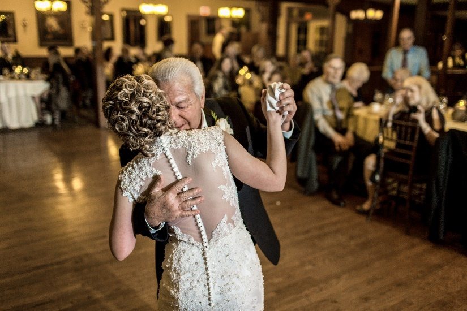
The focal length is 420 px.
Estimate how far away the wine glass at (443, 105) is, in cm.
412.5
